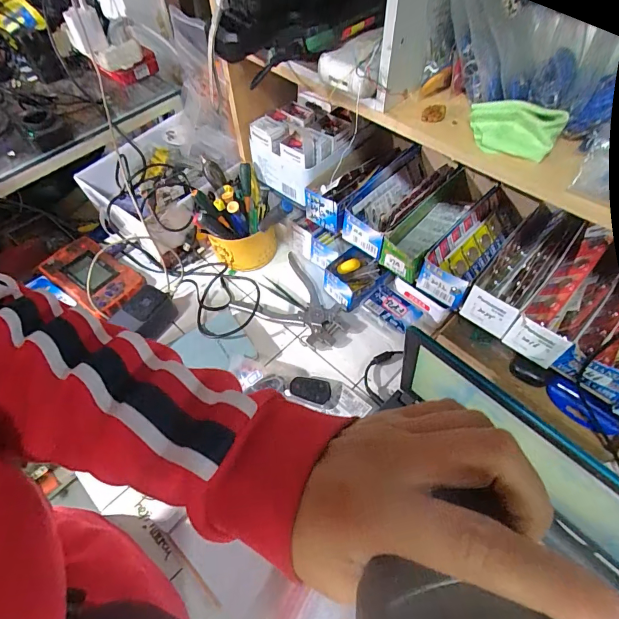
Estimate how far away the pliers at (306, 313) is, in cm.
61.7
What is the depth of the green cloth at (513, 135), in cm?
36.5
